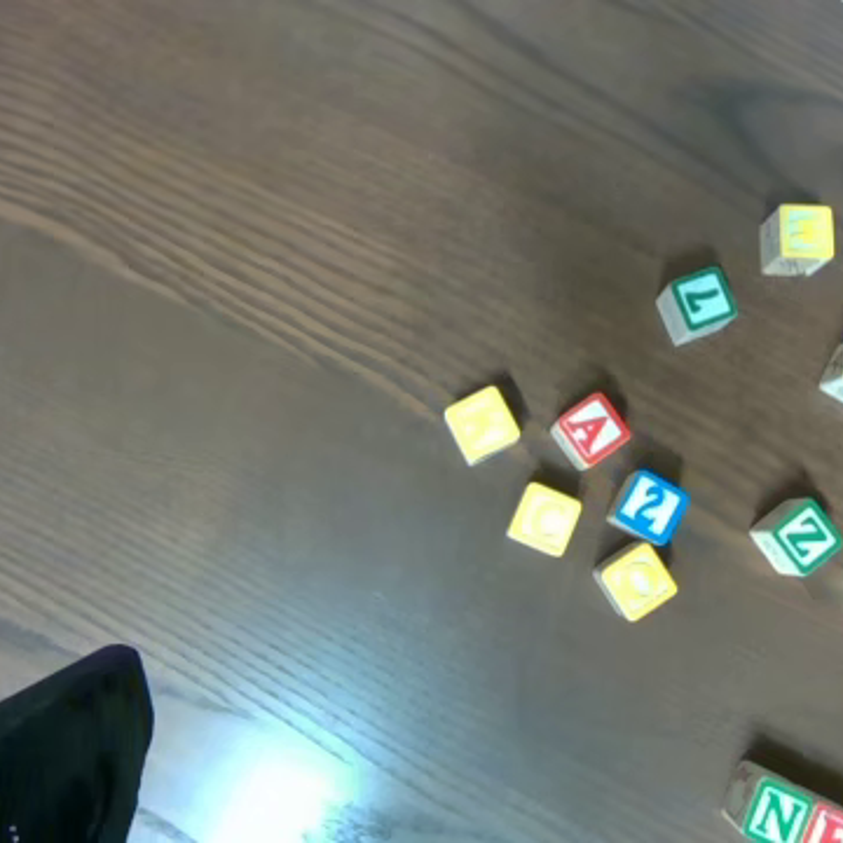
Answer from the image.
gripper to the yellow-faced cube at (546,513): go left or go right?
right
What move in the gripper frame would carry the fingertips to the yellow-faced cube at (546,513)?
right 19 mm, down 140 mm, forward 257 mm
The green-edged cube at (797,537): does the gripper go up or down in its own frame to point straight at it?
down
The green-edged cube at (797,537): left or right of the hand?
right
